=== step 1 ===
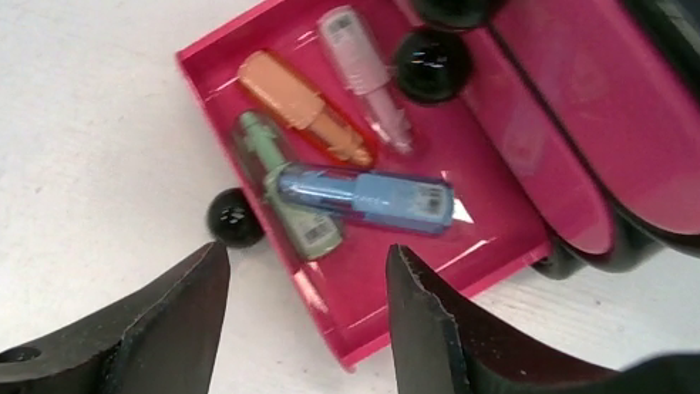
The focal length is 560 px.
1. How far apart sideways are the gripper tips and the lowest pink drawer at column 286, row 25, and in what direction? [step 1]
left: 0.017 meters
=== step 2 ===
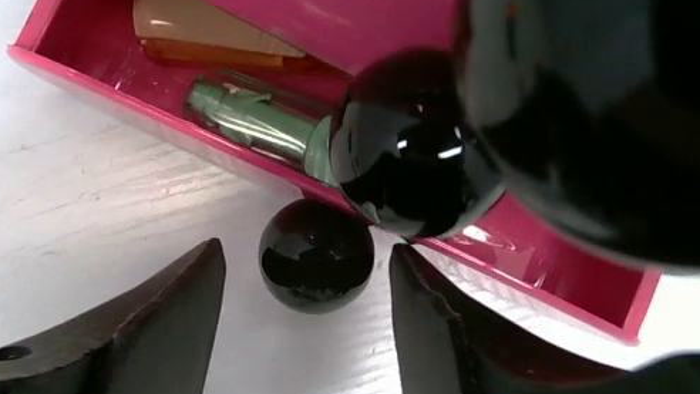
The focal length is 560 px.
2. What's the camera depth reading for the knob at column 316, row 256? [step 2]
0.135 meters
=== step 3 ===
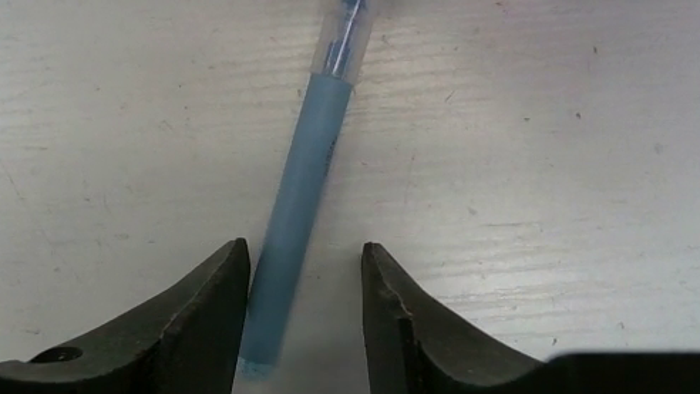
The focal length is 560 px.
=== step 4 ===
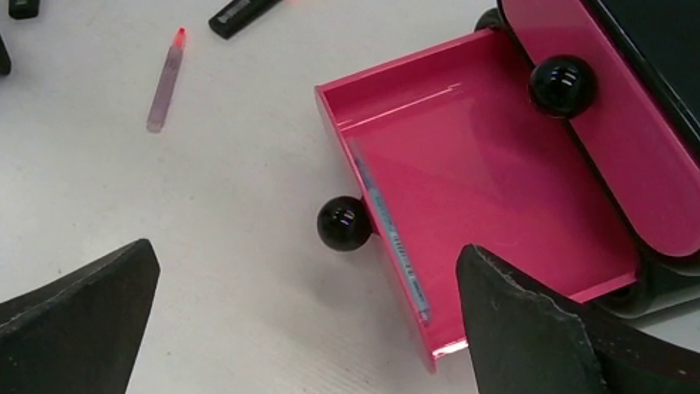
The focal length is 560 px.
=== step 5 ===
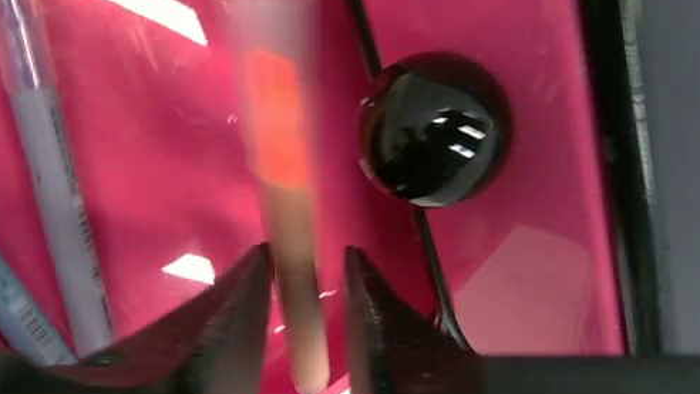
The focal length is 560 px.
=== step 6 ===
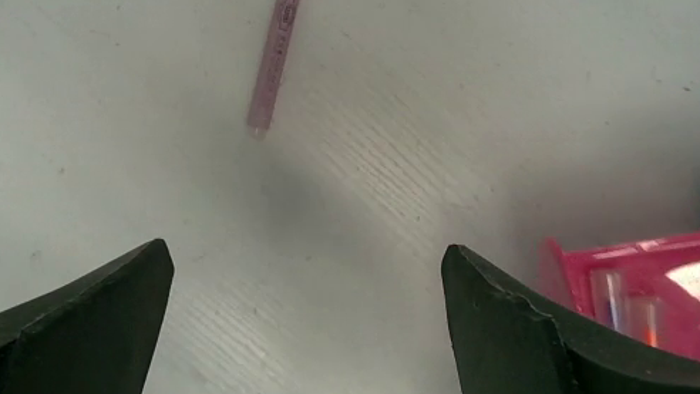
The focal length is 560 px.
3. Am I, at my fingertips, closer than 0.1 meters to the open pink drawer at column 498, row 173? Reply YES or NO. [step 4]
NO
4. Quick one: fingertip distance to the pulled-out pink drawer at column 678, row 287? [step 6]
0.157 meters
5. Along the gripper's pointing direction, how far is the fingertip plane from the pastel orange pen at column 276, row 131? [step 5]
0.015 meters
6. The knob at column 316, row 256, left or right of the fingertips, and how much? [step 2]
right: 0.003 meters
